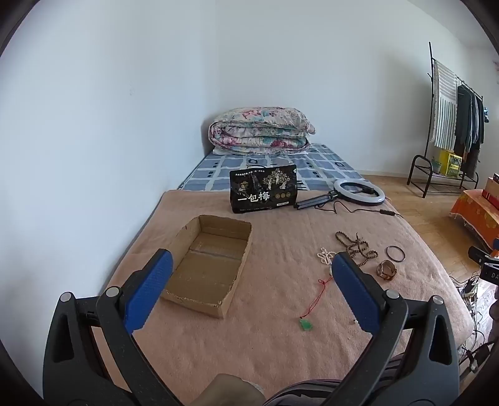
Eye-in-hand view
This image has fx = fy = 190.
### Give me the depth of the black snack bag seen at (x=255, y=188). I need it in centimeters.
It's roughly 64.9 cm from the lens.

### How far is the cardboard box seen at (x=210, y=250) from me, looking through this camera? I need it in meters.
Looks like 0.488 m.

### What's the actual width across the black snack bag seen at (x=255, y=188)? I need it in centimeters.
Probably around 14.6 cm.

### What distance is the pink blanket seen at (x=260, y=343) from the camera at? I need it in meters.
I'd say 0.272 m.

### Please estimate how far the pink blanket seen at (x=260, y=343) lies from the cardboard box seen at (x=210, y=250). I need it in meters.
It's about 0.277 m.

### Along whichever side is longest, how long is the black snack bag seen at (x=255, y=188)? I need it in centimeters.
My estimate is 23.9 cm.

